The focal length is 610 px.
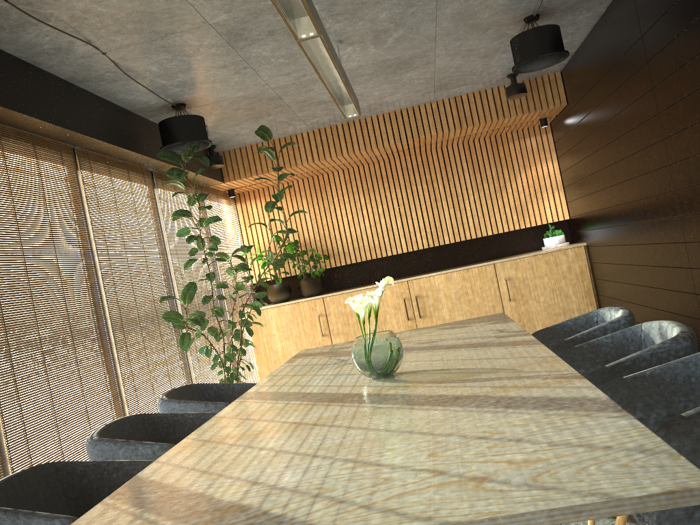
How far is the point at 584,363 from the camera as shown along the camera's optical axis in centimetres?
352

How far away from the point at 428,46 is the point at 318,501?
498 centimetres

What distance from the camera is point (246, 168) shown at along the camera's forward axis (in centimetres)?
828

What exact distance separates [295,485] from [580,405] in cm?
102

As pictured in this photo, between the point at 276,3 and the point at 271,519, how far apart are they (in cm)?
233

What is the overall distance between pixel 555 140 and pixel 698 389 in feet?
22.2

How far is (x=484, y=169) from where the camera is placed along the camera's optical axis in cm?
898

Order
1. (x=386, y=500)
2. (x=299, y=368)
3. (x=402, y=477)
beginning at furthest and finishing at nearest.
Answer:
(x=299, y=368) > (x=402, y=477) > (x=386, y=500)

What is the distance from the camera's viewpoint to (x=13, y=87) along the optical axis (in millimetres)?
4172

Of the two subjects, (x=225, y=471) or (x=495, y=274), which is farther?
(x=495, y=274)

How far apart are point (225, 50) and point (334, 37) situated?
913mm

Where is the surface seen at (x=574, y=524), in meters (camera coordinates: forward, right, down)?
(3.20, 1.18, 1.38)

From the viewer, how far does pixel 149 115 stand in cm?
615

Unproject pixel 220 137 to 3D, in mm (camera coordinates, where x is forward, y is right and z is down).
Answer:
(7556, -1615, -1563)

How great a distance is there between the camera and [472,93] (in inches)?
310

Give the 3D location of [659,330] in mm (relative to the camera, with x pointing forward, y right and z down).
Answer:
(3293, 1680, 369)

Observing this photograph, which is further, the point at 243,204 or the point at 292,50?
the point at 243,204

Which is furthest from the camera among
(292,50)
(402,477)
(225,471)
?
(292,50)

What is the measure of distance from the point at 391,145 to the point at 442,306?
2343 mm

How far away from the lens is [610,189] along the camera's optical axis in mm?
6713

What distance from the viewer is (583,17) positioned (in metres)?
5.87

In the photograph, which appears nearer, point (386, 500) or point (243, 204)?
point (386, 500)

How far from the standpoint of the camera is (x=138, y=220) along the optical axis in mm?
6131
